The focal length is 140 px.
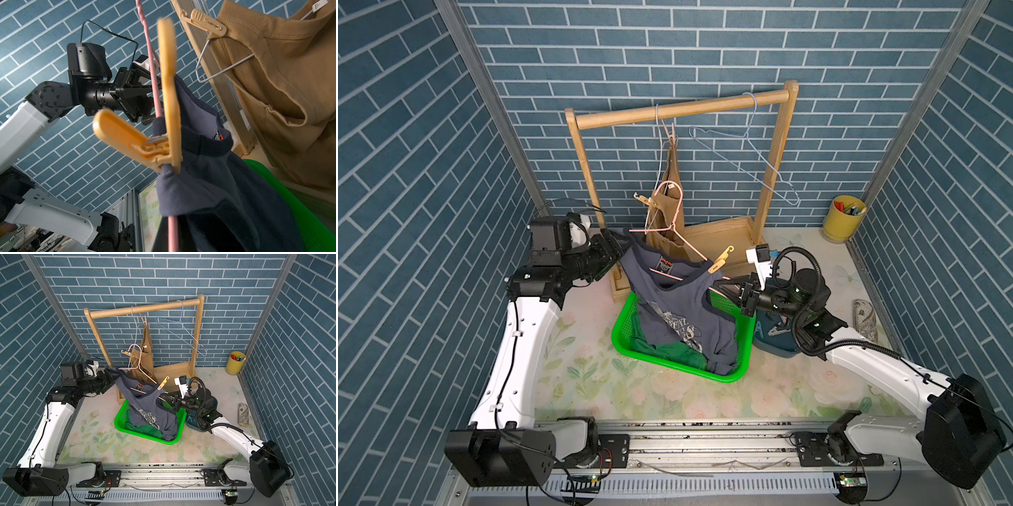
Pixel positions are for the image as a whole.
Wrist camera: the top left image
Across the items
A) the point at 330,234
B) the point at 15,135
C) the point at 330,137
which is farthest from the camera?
the point at 330,137

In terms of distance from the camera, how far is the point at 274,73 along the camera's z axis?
0.230 m

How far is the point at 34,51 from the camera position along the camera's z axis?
0.535m

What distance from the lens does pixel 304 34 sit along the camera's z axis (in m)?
0.208

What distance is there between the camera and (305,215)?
8.45 inches

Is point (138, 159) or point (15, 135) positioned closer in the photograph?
point (138, 159)

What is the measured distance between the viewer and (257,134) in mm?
309

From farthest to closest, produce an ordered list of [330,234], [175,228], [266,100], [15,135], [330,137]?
1. [330,137]
2. [15,135]
3. [266,100]
4. [330,234]
5. [175,228]

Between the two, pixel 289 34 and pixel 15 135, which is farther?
pixel 15 135

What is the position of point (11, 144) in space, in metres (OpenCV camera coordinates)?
(-0.314, 0.034, 0.287)

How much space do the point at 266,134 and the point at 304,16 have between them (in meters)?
0.201

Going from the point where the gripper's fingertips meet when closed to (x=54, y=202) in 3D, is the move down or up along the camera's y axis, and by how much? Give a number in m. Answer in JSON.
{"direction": "down", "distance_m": 0.127}

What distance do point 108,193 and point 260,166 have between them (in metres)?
0.691

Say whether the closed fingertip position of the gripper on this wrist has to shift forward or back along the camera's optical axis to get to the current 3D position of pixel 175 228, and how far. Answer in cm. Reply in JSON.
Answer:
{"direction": "back", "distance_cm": 2.5}

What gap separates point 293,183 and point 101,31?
766mm

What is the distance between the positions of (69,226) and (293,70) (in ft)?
1.895

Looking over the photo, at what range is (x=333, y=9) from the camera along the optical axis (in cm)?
19.0

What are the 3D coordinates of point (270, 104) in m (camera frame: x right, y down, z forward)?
(0.194, -0.038, 0.265)

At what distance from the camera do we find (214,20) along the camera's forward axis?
214 mm

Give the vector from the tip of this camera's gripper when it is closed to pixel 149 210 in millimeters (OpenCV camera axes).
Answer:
(-74, 261, 462)

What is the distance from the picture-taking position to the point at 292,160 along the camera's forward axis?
326 millimetres

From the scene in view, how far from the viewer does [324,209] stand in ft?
0.854

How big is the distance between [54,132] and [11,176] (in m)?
0.336

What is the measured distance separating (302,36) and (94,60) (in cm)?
35.5

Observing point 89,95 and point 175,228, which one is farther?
point 89,95

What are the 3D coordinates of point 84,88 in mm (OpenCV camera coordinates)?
(-173, -72, 297)

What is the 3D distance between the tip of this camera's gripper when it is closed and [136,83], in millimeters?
240
